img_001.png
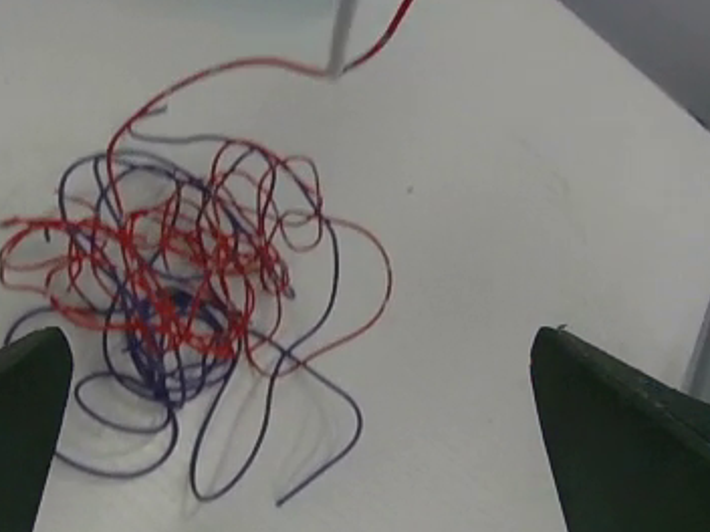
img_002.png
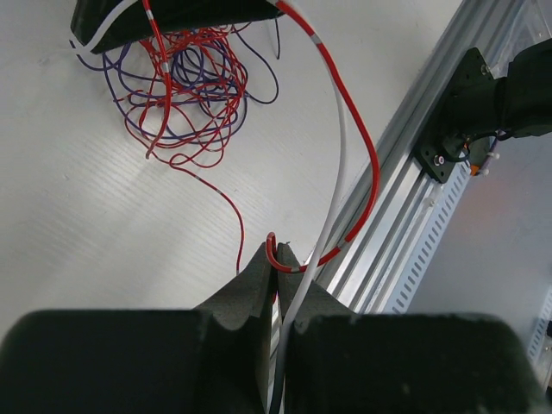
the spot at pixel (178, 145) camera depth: 271 millimetres
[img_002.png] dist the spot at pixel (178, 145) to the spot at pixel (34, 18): 120 millimetres
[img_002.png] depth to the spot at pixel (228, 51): 289 millimetres
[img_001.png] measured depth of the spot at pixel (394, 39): 452 millimetres
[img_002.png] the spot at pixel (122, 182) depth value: 251 millimetres
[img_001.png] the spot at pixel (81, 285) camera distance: 310 millimetres
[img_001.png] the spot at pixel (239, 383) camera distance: 322 millimetres
